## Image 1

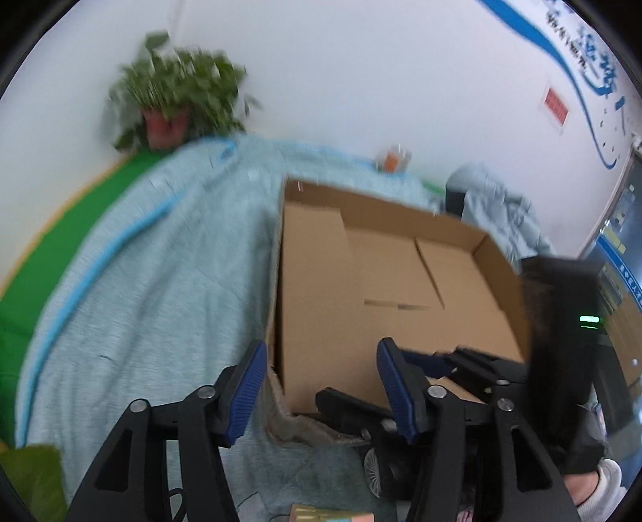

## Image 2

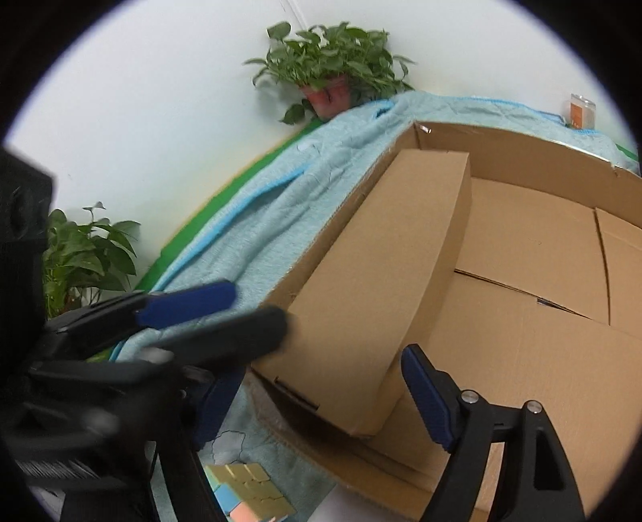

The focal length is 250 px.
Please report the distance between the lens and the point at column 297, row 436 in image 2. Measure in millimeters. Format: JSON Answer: {"value_mm": 128}
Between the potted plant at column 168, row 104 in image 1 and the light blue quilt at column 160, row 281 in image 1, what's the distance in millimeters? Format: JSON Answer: {"value_mm": 489}
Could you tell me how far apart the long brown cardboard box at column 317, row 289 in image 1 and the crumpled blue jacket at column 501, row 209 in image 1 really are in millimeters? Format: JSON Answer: {"value_mm": 584}
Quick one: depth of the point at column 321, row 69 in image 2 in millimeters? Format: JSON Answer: {"value_mm": 466}
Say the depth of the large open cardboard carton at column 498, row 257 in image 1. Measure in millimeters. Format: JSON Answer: {"value_mm": 441}
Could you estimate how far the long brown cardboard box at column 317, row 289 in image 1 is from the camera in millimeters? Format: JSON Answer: {"value_mm": 237}
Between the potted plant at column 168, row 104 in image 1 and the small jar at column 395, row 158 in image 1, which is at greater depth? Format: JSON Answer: {"value": "small jar"}
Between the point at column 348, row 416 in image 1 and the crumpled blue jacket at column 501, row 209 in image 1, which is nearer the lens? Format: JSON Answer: {"value": "point at column 348, row 416 in image 1"}
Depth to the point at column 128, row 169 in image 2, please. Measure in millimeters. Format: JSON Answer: {"value_mm": 415}
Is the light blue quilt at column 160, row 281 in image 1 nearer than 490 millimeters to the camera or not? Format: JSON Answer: {"value": true}
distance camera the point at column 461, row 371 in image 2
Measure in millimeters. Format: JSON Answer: {"value_mm": 160}
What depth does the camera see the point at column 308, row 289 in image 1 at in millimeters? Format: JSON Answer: {"value_mm": 234}
